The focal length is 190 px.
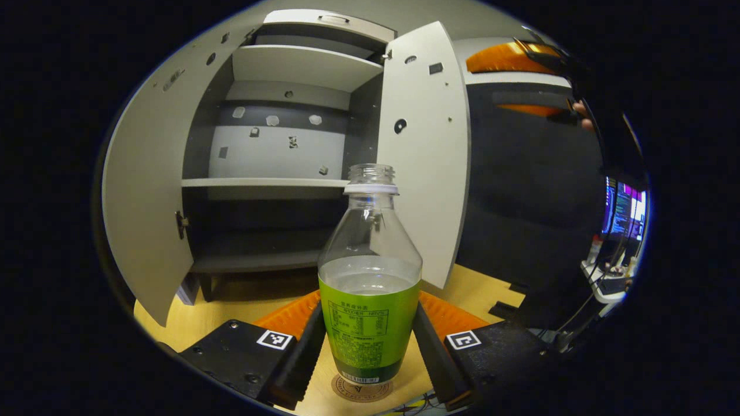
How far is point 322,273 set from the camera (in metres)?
0.100

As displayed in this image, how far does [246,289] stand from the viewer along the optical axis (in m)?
0.404

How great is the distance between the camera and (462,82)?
0.233 m

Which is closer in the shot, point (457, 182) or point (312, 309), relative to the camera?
point (312, 309)

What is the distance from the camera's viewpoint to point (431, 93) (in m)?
0.294

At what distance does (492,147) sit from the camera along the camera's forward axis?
2.921ft

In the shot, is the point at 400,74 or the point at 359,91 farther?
the point at 359,91

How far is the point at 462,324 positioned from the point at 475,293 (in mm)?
491

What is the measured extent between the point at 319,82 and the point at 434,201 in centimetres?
64.2

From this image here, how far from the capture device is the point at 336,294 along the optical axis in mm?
90

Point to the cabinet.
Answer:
[271, 182]

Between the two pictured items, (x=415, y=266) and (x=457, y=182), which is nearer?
(x=415, y=266)

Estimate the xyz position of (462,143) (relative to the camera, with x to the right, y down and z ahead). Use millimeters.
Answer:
(148, -119, 259)

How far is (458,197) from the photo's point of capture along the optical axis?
10.86 inches

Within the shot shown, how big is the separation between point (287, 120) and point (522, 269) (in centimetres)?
165.8

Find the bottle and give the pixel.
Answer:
[369,324]

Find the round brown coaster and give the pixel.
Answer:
(362, 389)

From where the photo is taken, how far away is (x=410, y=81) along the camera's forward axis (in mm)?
336

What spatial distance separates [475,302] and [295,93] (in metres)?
0.969

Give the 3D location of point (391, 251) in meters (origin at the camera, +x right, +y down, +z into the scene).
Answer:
(0.012, 0.027, 0.099)
